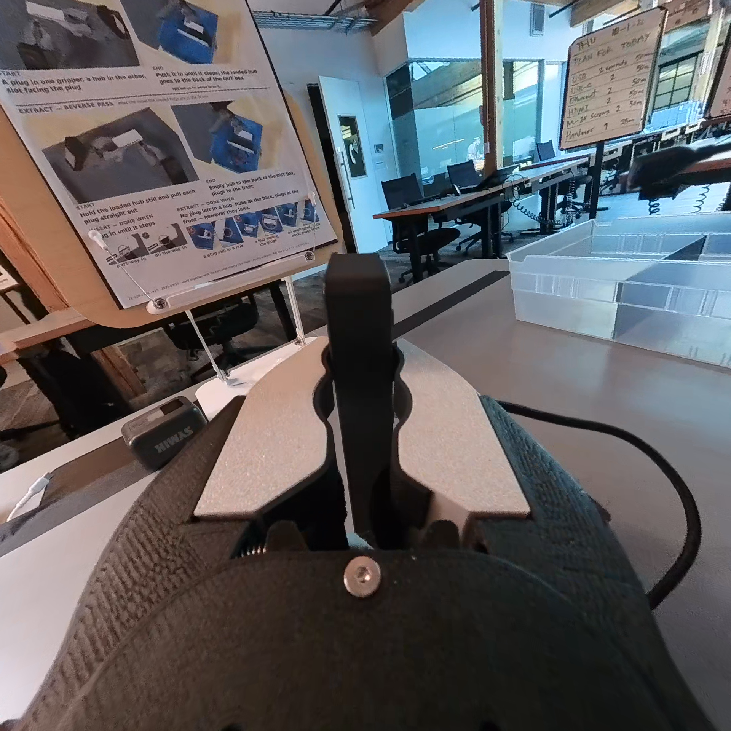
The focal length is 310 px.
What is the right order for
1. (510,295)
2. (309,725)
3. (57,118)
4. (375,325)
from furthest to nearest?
(510,295) > (57,118) > (375,325) > (309,725)

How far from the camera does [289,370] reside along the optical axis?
105 millimetres

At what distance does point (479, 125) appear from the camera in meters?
4.94

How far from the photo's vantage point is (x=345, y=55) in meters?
4.34

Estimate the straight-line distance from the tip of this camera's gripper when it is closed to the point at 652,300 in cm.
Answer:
34.3

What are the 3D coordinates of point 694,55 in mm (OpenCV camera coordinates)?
(4782, -4516, 4461)

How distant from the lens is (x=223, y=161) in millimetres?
375

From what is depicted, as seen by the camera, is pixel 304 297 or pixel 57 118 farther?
pixel 304 297

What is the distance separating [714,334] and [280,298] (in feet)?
6.47

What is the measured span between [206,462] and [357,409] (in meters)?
0.06

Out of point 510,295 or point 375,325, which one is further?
point 510,295

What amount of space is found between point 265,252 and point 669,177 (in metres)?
1.75

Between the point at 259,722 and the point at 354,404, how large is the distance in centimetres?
8.8

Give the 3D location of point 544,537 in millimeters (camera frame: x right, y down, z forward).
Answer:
(34, 33, 58)

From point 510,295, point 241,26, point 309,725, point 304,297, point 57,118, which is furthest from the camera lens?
point 304,297

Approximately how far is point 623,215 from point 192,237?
200.63 inches

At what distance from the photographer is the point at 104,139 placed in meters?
0.32

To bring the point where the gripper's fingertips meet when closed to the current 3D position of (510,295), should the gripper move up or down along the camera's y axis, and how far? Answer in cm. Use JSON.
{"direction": "up", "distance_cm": 11.9}

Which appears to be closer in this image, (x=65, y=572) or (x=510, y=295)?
(x=65, y=572)

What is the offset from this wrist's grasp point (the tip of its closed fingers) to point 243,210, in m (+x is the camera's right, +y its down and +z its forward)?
(-0.154, -0.187, 0.246)

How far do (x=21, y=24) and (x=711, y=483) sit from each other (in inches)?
27.00

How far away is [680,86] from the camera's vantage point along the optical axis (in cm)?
463.0

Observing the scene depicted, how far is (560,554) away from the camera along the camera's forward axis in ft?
0.18

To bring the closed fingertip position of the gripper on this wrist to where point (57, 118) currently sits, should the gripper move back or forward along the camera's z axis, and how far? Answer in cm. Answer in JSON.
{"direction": "forward", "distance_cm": 15.9}

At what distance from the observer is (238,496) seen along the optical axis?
2.59 inches

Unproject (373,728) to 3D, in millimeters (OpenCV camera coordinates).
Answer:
(1, 43, 36)

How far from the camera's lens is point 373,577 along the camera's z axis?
0.167 ft
